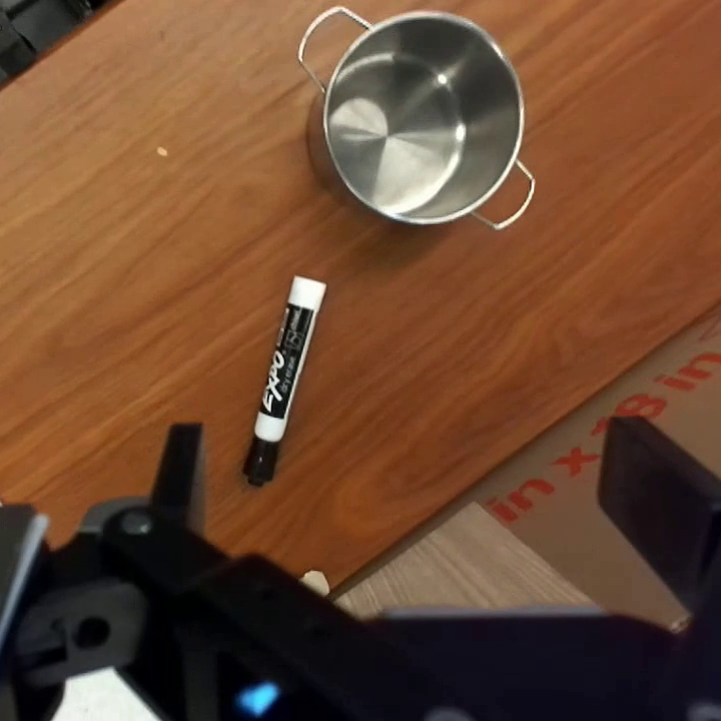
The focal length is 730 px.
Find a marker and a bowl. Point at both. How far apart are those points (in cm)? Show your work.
Marker: pixel (286, 362), depth ≈ 40.1 cm
Bowl: pixel (419, 121), depth ≈ 39.3 cm
Difference across the image ≈ 14.7 cm
Depth difference = 40.1 - 39.3 = 0.8 cm
Straight-line distance = √(difference across the image² + depth difference²) = √(14.7² + 0.8²) = 14.7 cm
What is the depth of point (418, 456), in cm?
43.0
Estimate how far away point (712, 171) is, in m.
0.422
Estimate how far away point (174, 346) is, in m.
0.404
